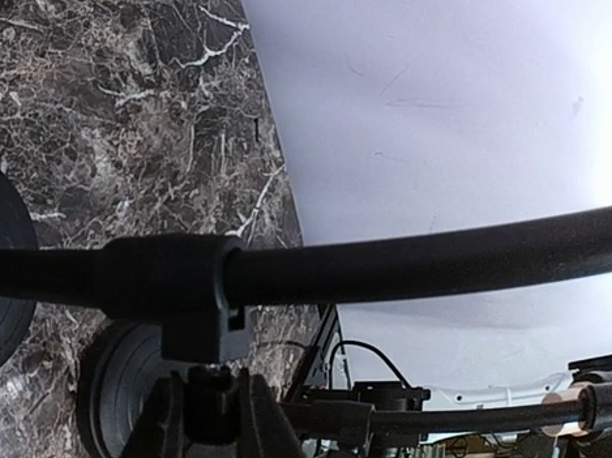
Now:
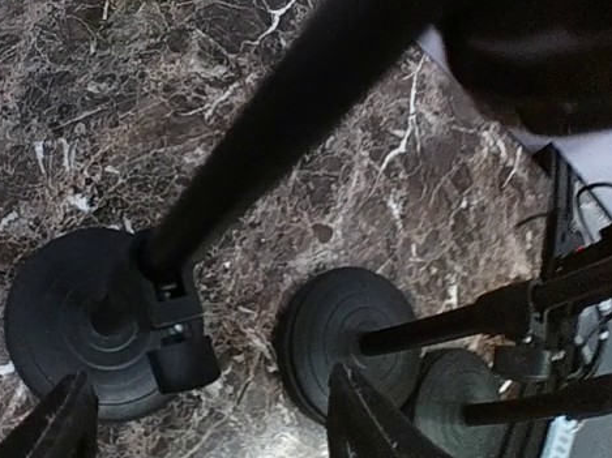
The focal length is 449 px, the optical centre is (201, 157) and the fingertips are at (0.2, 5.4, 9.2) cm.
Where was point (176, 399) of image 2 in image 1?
out of view
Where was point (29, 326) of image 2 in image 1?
out of view
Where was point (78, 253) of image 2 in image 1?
out of view
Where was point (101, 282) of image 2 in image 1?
out of view
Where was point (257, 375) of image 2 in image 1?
[57, 389]
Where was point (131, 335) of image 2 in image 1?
out of view
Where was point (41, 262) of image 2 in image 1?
out of view
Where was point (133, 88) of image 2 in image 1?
[74, 31]
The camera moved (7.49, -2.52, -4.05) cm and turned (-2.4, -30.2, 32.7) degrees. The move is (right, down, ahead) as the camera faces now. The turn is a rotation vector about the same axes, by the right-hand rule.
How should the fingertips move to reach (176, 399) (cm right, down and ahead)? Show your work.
In image 1: out of view, so can't triangulate
Depth ≈ 23.0 cm
Right of the camera ≈ -1.4 cm
Down from the camera ≈ 13.8 cm
From the fingertips = (right, down, depth) - fingertips = (-1.4, 13.8, 23.0) - (0.2, 5.4, 9.2) = (-1.6, 8.4, 13.8) cm
Is that point where the fingertips would close? no
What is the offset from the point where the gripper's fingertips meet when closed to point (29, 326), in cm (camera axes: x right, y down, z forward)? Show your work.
In image 1: out of view, so can't triangulate
Depth ≈ 21.5 cm
Right of the camera ≈ -9.2 cm
Down from the camera ≈ 9.0 cm
From the fingertips = (right, down, depth) - fingertips = (-9.2, 9.0, 21.5) - (0.2, 5.4, 9.2) = (-9.4, 3.6, 12.3) cm
Is that point where the fingertips would close? no
